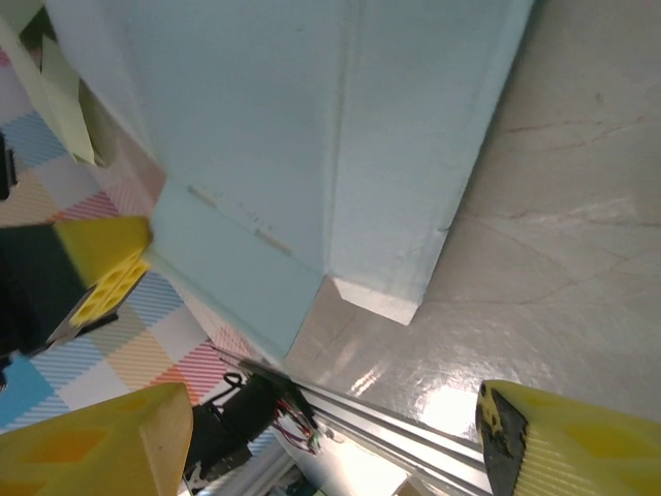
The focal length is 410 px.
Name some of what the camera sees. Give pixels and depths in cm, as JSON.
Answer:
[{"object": "paper box", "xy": [310, 134], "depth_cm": 16.6}]

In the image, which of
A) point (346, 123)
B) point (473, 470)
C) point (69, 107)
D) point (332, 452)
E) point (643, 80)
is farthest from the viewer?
point (332, 452)

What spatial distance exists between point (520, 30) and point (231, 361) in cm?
69.0

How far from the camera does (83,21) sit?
0.953 ft

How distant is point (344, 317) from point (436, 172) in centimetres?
13.6

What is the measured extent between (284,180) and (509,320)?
0.398 ft

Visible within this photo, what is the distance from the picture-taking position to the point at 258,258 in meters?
0.19

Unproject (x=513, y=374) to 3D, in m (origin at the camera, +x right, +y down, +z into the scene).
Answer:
(0.072, 0.048, 0.155)

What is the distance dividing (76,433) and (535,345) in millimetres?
134

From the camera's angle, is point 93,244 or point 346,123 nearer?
point 346,123

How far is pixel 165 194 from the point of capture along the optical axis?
21.1 centimetres

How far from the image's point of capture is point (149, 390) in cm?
8.6

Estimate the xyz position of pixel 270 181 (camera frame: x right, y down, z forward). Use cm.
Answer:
(-3.0, -3.6, 21.6)

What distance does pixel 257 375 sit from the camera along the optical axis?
0.54m

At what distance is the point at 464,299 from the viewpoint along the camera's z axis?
0.15m

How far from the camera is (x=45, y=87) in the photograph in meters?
0.39

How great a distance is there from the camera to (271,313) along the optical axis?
18.0 centimetres

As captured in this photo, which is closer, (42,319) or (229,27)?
(229,27)
